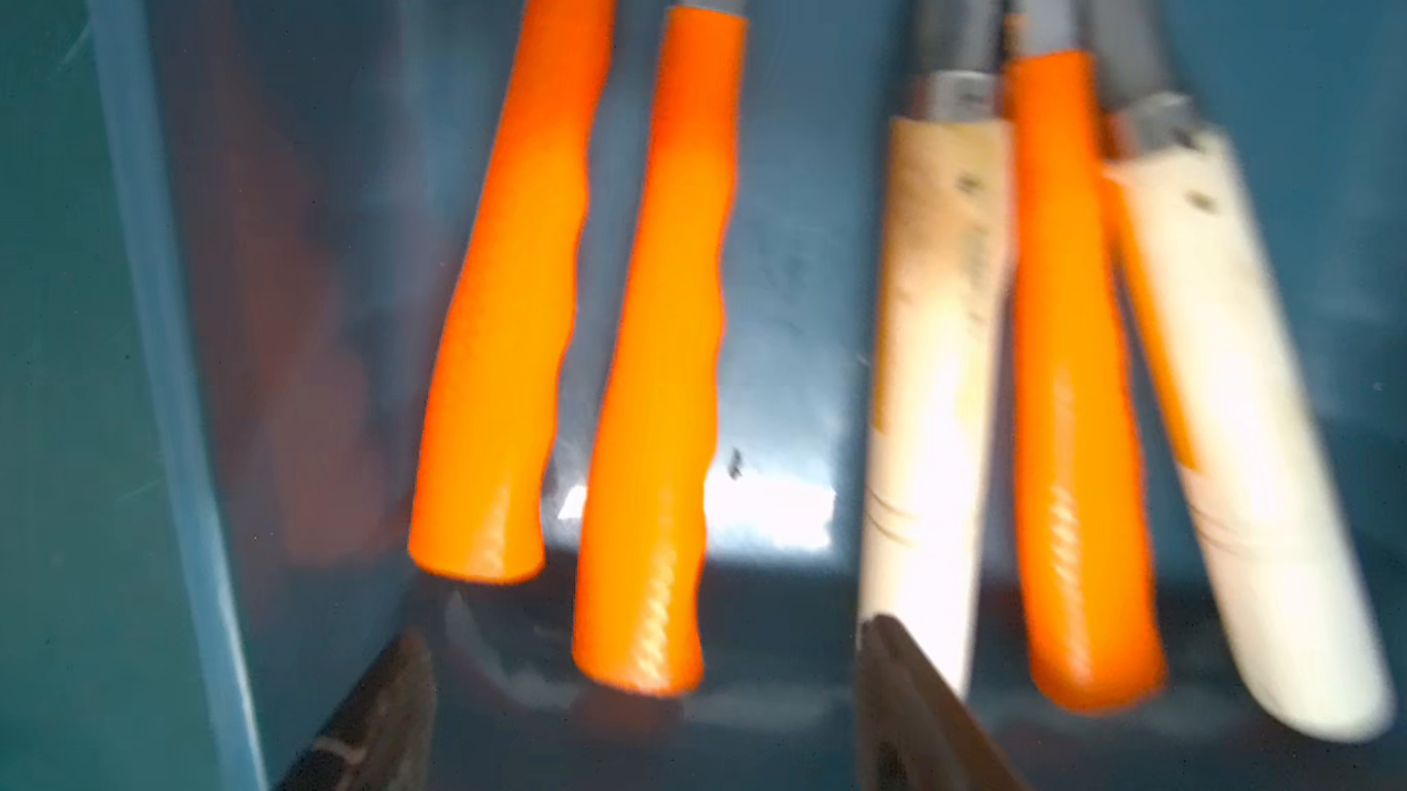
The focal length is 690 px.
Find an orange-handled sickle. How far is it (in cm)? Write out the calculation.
Position in the image: (1081, 510)
Edge pixels: (1024, 59), (1103, 708)
Span in pixels = √((1103 − 1024)² + (708 − 59)²) = 654 px
Real span ≈ 14.3 cm
Distance = focal length × real span / span in pixels = 690 × 14.3 / 654 = 15.1 cm
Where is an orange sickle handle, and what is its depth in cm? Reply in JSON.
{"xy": [505, 339], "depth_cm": 15.3}
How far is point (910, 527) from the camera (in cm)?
15.1
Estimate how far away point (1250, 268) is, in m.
0.135
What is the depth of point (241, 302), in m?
0.116
